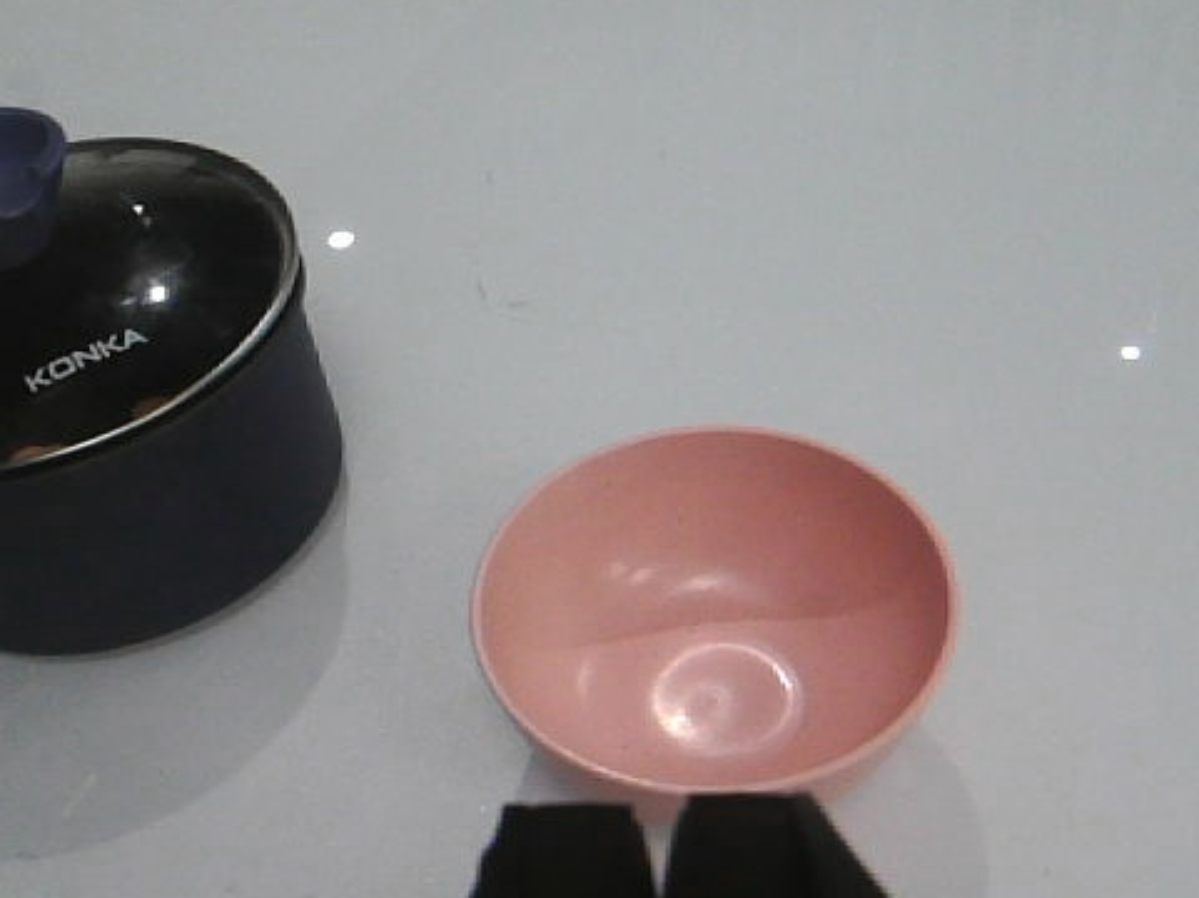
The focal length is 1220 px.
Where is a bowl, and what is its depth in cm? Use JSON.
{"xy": [714, 609], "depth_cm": 40.6}
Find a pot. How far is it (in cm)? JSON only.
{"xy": [93, 425], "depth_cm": 37.7}
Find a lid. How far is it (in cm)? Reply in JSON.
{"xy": [48, 293], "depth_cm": 40.8}
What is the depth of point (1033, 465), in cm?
45.6
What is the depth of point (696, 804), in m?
0.12
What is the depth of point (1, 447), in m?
0.37
